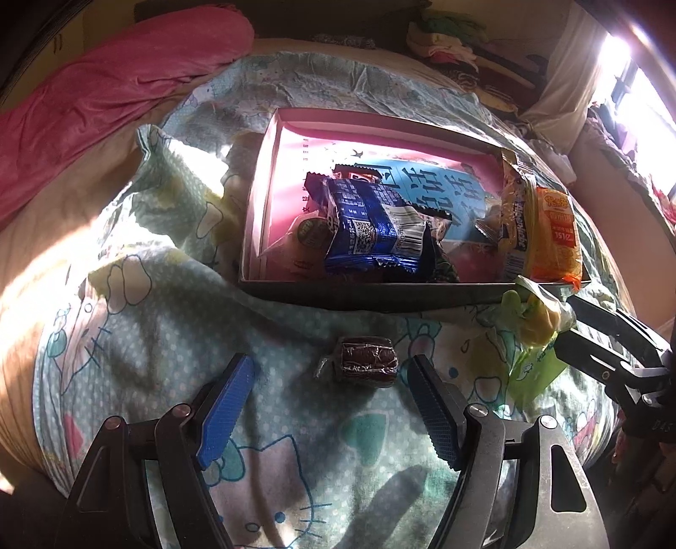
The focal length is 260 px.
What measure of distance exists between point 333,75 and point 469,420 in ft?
1.92

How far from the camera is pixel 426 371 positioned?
0.320 feet

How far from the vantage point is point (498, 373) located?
0.461 feet

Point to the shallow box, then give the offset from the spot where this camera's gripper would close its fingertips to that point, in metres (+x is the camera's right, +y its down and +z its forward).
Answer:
(380, 296), offset (0.024, -0.031, 0.002)

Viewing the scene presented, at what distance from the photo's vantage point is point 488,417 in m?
0.07

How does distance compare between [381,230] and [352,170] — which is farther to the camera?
[352,170]

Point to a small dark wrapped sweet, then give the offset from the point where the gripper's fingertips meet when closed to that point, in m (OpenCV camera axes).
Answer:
(365,360), offset (0.016, -0.001, -0.011)

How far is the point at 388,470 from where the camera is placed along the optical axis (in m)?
0.11

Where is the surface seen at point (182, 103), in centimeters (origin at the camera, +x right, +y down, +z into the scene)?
(-23.3, -28.6, 27.7)

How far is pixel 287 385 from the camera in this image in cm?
12.1

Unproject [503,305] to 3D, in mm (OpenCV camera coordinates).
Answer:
(108, 11, 139)

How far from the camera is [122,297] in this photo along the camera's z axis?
128 millimetres

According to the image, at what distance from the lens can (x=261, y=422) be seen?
111 millimetres

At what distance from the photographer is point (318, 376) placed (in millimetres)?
125

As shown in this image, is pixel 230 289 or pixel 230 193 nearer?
pixel 230 289

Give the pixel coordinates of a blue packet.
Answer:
(367,223)

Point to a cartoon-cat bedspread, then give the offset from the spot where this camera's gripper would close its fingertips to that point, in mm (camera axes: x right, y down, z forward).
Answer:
(139, 338), offset (-110, -6, -14)

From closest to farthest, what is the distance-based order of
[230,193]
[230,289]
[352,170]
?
[230,289] < [230,193] < [352,170]

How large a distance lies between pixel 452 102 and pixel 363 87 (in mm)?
244

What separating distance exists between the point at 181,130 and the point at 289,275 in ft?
0.93

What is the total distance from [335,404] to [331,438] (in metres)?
0.02
